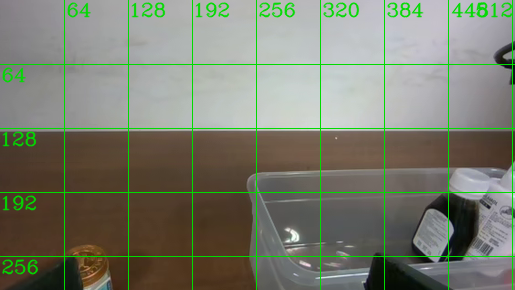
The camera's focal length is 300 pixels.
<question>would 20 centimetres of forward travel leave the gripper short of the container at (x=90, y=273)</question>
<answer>No</answer>
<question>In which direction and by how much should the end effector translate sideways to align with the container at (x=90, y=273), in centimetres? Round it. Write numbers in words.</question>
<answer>Left by eleven centimetres</answer>
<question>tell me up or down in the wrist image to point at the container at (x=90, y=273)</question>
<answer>Down</answer>
